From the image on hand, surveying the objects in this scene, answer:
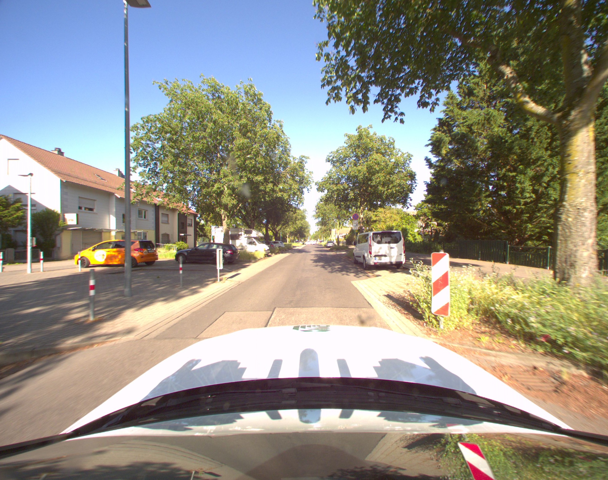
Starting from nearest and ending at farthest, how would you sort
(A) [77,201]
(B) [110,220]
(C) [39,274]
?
(C) [39,274] → (A) [77,201] → (B) [110,220]

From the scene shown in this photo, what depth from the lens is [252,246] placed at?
21417mm

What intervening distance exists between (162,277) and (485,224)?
18493 mm

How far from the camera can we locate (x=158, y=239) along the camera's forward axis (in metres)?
31.9

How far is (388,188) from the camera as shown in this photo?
61.7 ft

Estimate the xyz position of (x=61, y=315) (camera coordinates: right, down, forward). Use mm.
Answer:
(-5272, 1610, 4856)

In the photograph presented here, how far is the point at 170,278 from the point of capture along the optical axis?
9.26 meters

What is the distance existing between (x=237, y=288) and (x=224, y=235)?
42.3 feet

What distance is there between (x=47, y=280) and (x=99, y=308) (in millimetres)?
6331

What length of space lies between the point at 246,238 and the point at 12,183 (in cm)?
1940

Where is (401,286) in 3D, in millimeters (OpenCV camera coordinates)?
(2910, 1486, 7107)

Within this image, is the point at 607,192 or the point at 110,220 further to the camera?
the point at 110,220

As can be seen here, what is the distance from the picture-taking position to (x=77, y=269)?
12.3m

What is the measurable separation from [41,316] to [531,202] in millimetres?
17718

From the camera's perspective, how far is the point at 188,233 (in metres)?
40.5

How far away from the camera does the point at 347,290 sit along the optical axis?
696 centimetres

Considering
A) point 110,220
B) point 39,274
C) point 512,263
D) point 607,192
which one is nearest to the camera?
point 512,263

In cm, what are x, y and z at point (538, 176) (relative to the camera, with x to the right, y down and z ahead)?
(938, -249, 925)

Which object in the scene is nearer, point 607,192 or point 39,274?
point 607,192

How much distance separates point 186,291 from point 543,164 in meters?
14.4

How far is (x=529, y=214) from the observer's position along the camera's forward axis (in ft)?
34.9

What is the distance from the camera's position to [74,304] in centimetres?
569

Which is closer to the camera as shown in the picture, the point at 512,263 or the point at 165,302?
the point at 512,263
